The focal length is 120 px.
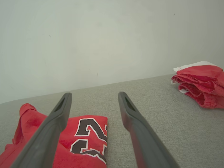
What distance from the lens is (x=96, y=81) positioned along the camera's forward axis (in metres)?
0.659

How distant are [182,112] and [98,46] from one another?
1.517ft

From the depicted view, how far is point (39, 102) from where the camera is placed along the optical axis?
16.95 inches

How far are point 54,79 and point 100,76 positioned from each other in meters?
0.279

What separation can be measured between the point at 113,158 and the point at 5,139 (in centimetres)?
28.2

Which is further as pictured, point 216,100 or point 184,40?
point 184,40

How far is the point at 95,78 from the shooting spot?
2.135ft

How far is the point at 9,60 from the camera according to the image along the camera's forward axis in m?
0.627

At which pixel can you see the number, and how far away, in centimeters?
[82, 127], 22.4 centimeters

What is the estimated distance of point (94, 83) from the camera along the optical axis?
662 millimetres

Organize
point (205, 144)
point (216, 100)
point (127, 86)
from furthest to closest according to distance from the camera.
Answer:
point (127, 86)
point (216, 100)
point (205, 144)

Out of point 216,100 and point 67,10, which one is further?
point 67,10

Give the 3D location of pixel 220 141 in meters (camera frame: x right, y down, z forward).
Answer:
(0.175, 0.093, 0.197)

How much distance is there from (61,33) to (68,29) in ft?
0.130

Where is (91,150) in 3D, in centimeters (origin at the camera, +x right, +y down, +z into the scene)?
(-3.3, 10.9, 18.3)

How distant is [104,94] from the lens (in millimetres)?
397

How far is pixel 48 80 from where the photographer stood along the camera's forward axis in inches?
26.15

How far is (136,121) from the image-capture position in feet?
0.257
